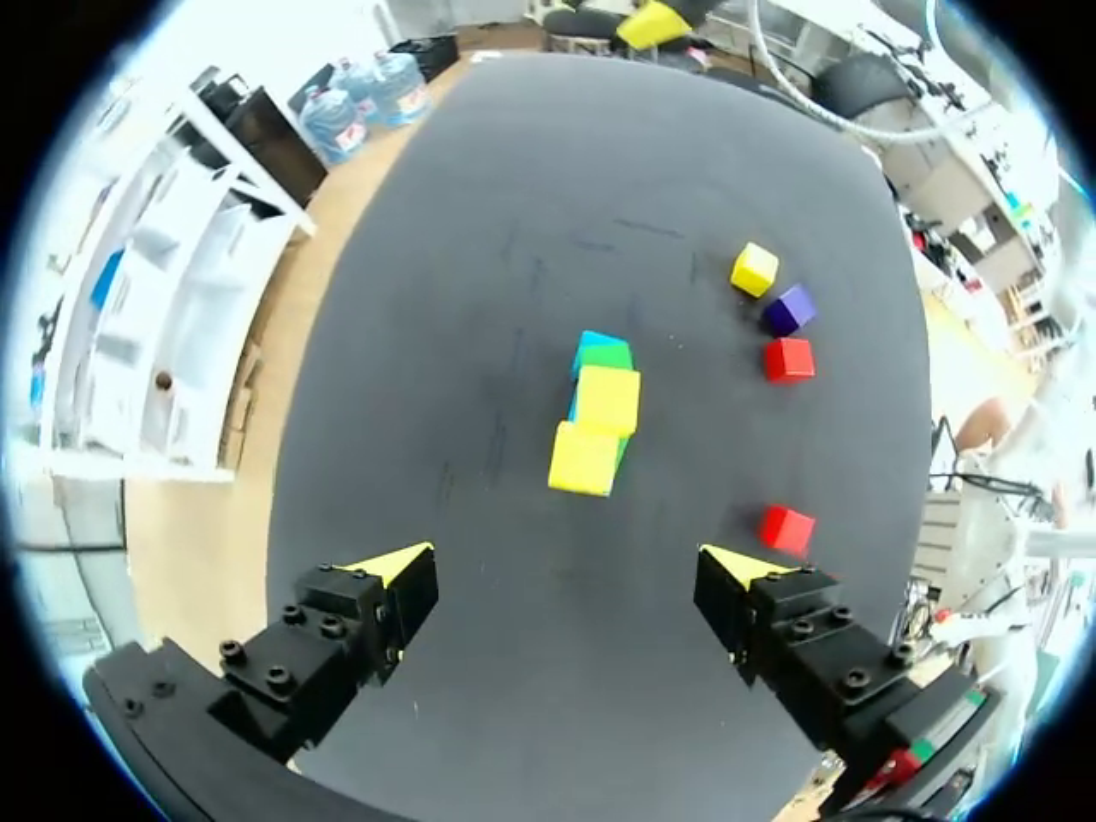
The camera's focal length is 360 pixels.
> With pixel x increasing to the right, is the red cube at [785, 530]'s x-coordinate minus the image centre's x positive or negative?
Positive.
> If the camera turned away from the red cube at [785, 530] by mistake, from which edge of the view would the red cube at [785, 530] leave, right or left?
Right.
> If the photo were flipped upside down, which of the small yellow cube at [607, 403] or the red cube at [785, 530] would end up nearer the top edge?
The red cube.
